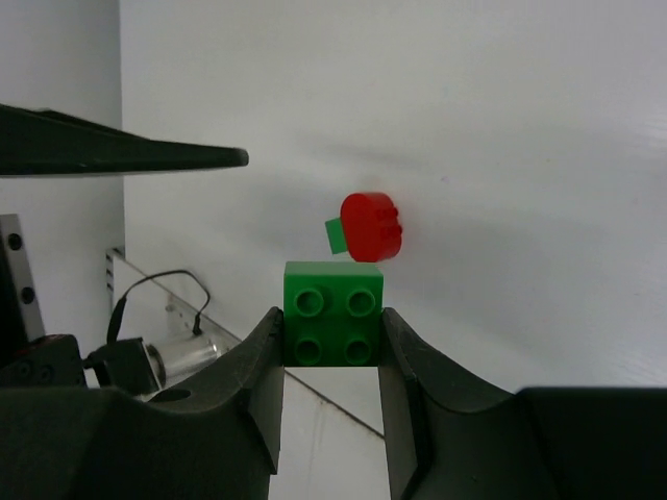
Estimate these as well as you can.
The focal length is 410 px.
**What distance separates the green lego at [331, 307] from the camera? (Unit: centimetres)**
13.0 cm

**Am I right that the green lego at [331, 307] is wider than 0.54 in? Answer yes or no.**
Yes

